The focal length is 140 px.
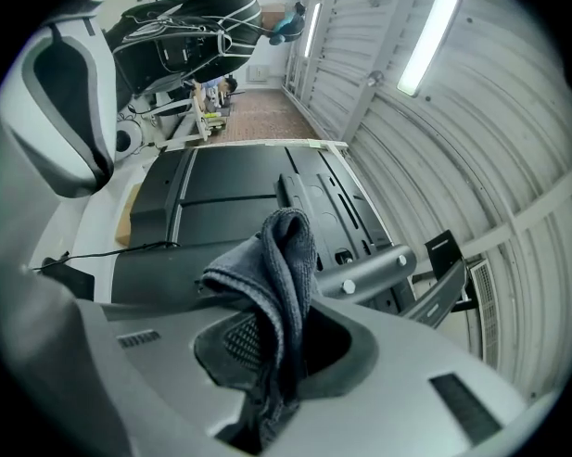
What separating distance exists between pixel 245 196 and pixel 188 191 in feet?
0.491

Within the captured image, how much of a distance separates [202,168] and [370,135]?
219.2 centimetres

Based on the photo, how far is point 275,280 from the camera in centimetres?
7.9

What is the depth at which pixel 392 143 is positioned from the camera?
1296mm

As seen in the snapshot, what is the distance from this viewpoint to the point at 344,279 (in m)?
0.132

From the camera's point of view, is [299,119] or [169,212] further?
[299,119]

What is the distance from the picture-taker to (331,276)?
0.137 metres

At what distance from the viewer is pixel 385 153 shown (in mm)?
1442

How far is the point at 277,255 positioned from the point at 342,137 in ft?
8.413

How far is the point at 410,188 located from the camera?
122.2 cm

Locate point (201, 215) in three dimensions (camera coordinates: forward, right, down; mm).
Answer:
(283, -186, -28)

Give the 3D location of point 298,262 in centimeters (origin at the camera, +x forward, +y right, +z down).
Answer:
(8.5, 0.8, 2.1)

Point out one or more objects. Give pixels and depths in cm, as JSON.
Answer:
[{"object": "cloth", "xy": [280, 267], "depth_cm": 8.0}]

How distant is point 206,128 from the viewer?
1624 mm

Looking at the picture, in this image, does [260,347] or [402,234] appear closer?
[260,347]

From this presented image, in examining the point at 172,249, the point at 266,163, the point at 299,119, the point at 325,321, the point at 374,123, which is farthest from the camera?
the point at 299,119

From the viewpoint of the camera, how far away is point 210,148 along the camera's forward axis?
42.4cm

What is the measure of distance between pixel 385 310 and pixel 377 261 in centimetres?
8.8
